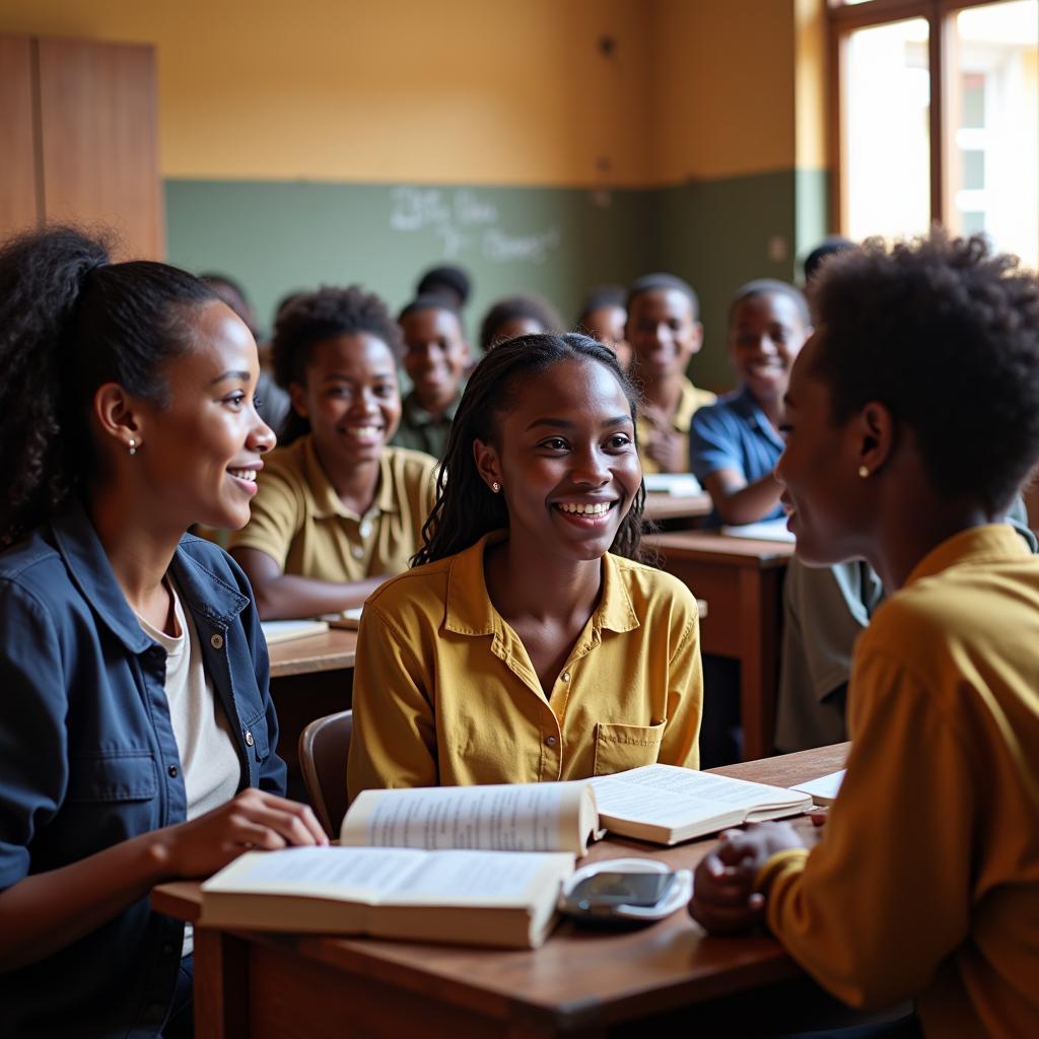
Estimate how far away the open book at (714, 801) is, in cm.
165.3
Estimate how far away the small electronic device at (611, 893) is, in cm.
134.0
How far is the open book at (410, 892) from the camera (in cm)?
130.2
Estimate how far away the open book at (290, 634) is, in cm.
293.4
